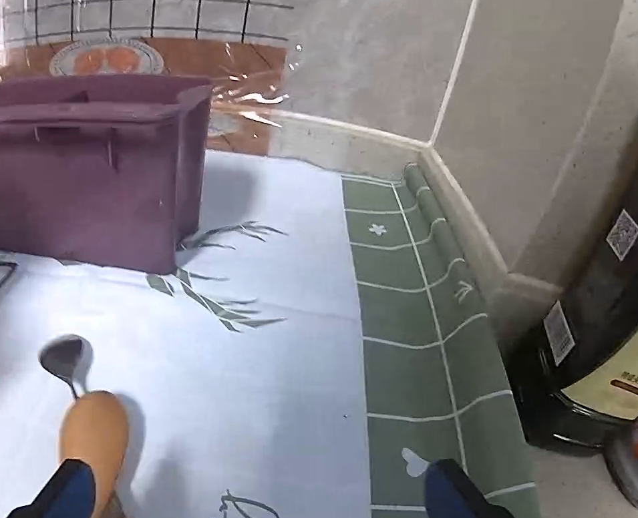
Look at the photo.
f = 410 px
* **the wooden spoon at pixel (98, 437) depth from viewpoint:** 13 centimeters.
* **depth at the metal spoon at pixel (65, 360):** 17 centimeters.
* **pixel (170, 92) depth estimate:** 24 centimeters.
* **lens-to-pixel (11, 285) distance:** 20 centimeters.
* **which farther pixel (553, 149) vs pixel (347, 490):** Pixel (553, 149).
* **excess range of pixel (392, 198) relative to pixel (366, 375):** 16 centimeters.
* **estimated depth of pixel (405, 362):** 22 centimeters.
